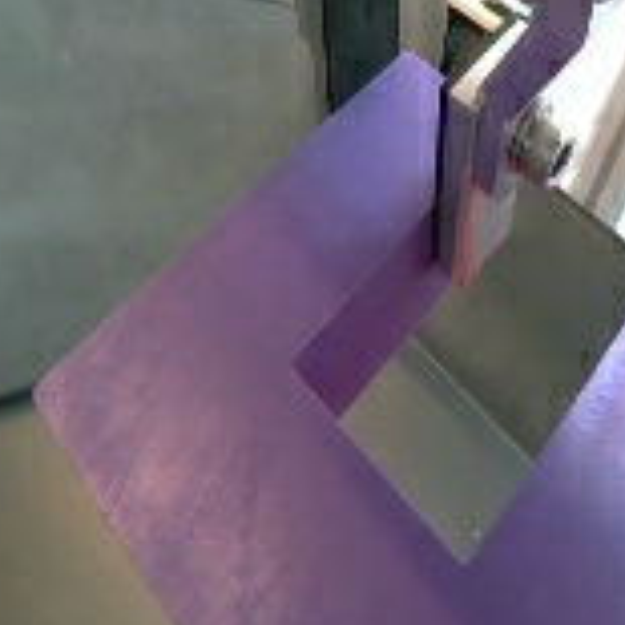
Pixel (497, 554) and pixel (90, 163): which of them is farther from the lens? -> pixel (90, 163)
Work out how far pixel (489, 578) is from the camera's viewpoint. Measure in millimeters. Just the number. -> 134
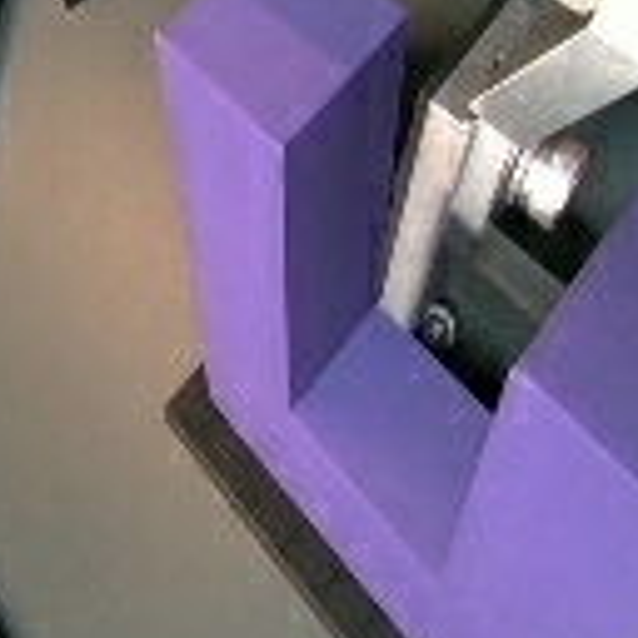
Pixel (112, 331) and pixel (231, 296): which of them is farther from the lens? -> pixel (112, 331)
Work out how far pixel (87, 326) is from the camera's viewpoint. Measure in millimeters. Just the number. -> 277
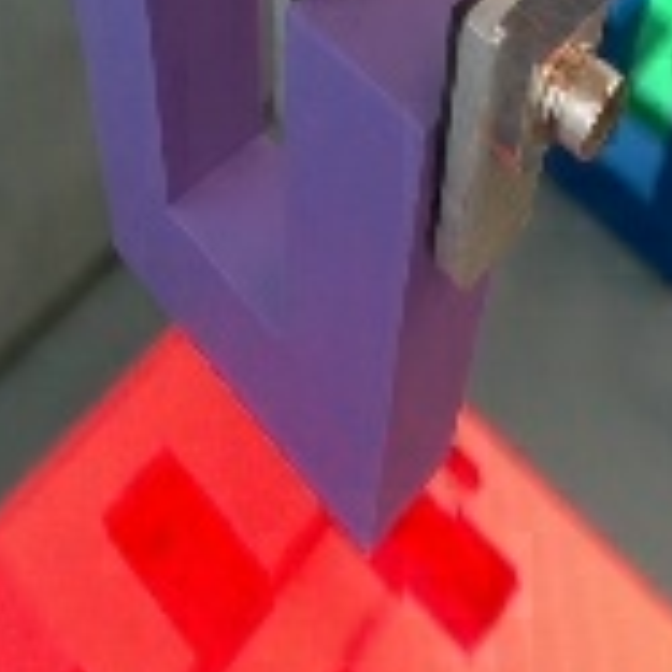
Pixel (72, 427) and pixel (395, 298): which of them is farther from the lens? -> pixel (72, 427)
Work out how far pixel (336, 83) is from the camera's viewpoint. Measure in millimeters. Just the number. -> 134
